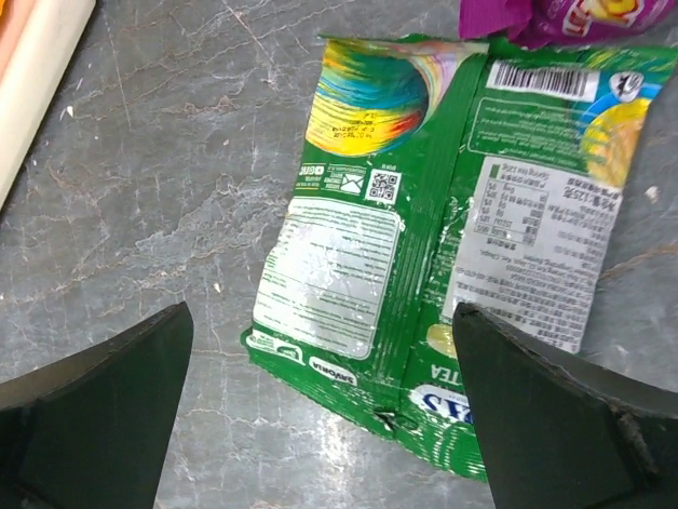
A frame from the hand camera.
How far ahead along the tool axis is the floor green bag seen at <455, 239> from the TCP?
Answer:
About 0.030 meters.
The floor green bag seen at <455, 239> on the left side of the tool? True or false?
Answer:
false
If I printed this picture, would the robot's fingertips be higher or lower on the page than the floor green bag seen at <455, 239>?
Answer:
Lower.
